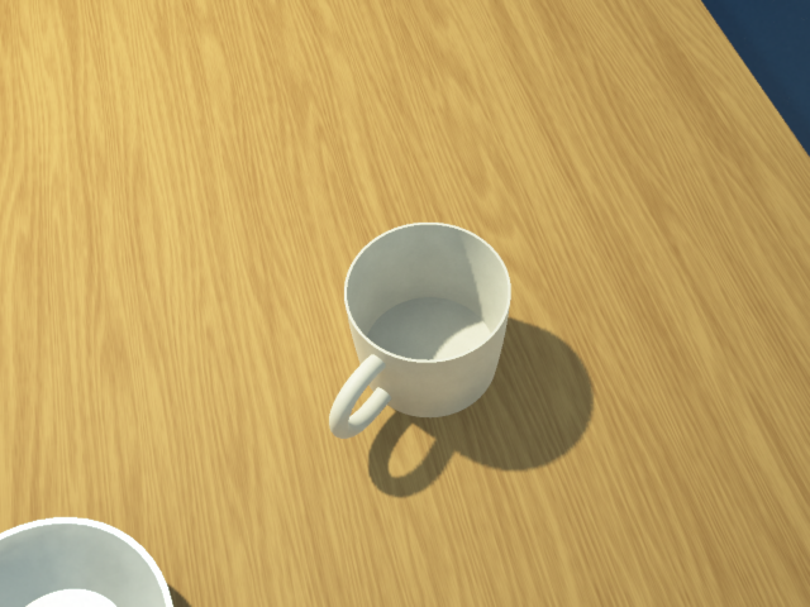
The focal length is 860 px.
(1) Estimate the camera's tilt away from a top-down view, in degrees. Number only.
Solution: 32
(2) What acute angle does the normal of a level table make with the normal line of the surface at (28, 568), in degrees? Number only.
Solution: 45
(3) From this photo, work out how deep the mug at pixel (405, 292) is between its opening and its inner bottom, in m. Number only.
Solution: 0.069
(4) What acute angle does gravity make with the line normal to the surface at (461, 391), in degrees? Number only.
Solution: 87
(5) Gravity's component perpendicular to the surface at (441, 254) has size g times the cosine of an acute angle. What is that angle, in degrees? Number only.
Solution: 88
